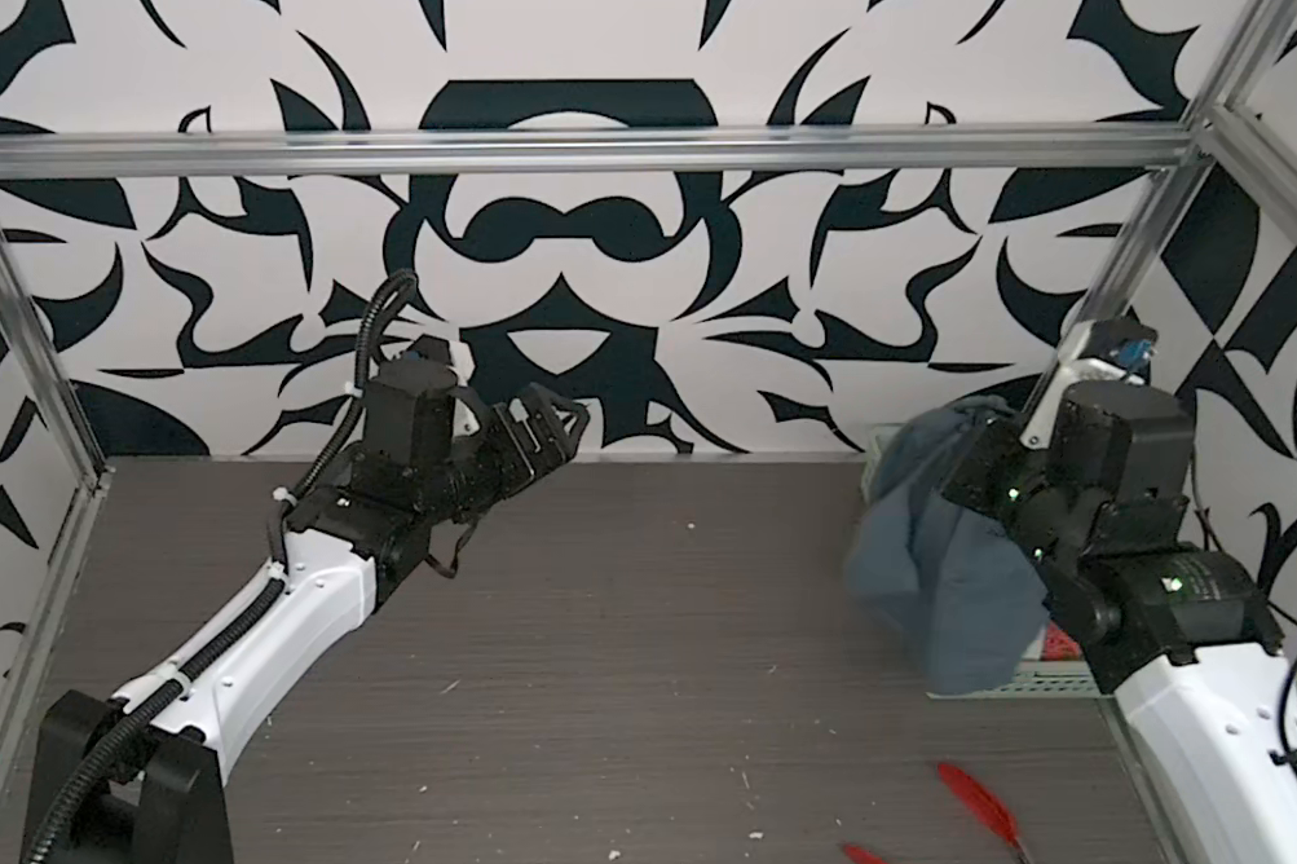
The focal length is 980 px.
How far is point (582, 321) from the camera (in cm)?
112.8
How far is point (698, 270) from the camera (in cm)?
108.4
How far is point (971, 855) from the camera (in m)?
0.907
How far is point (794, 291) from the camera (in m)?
1.109
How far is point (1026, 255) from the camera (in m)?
1.060
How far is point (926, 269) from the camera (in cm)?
108.0
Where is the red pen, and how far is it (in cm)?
(986, 806), 92.7 cm
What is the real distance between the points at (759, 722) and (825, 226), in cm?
53.0
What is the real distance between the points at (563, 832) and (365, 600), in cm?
40.4
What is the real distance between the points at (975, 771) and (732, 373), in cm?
53.0
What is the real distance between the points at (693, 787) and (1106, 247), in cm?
73.3
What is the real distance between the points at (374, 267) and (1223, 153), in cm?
82.2
